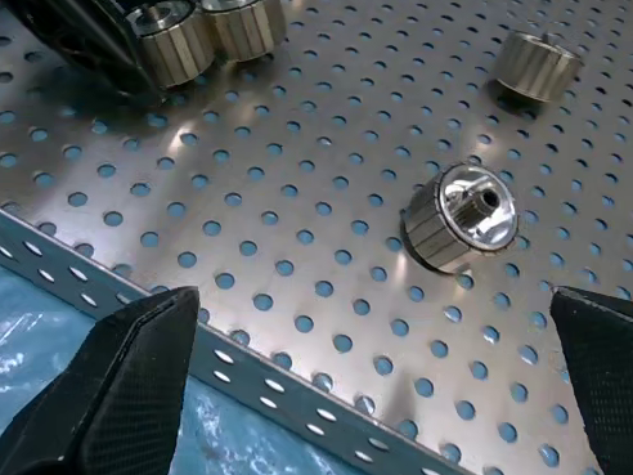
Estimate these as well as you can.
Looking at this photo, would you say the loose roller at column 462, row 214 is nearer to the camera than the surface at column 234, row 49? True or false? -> true
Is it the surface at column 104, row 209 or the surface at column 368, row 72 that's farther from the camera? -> surface at column 368, row 72
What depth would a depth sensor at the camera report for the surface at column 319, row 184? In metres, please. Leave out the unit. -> 0.208
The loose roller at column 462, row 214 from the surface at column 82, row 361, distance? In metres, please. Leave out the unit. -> 0.133
